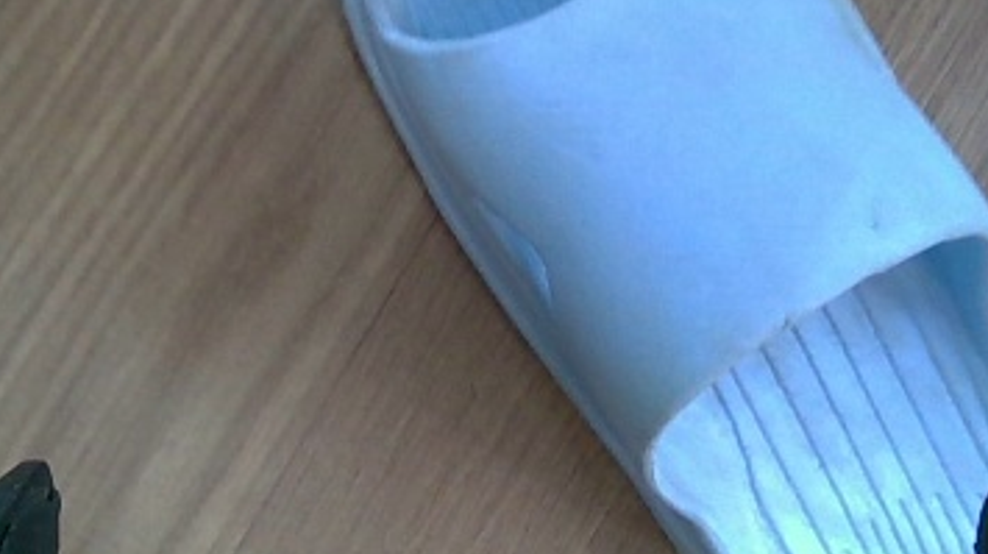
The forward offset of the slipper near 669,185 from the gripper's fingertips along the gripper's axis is 9.6 cm.
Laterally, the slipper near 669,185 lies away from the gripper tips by 3.3 cm right.
